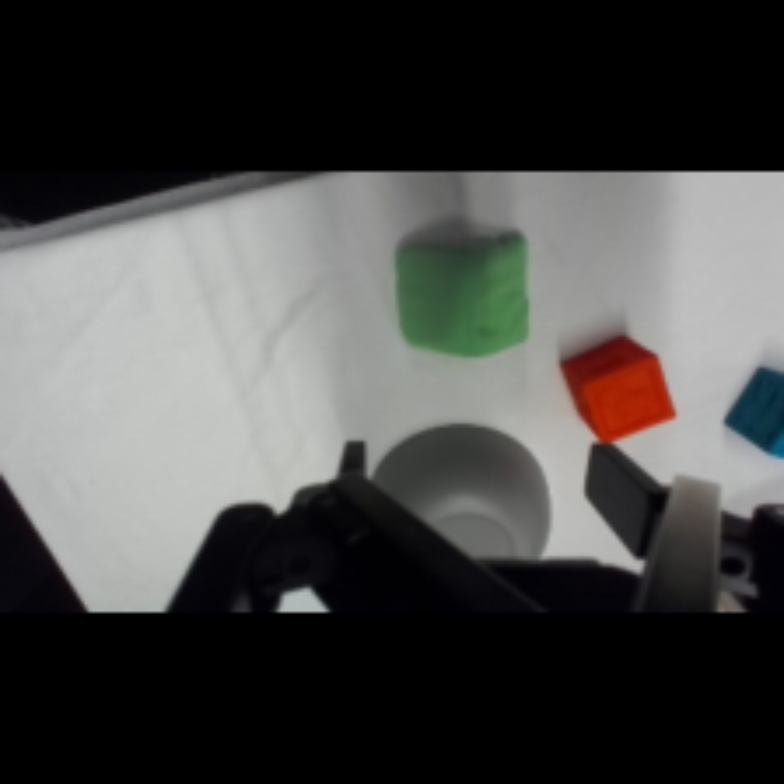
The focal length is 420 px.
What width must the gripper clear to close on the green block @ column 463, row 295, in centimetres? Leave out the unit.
9.5

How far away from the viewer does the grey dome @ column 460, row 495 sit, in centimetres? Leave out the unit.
34.0

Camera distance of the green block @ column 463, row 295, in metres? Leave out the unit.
0.309

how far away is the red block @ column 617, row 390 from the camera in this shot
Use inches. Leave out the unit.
12.2

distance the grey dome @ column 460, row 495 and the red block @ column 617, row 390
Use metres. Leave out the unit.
0.142

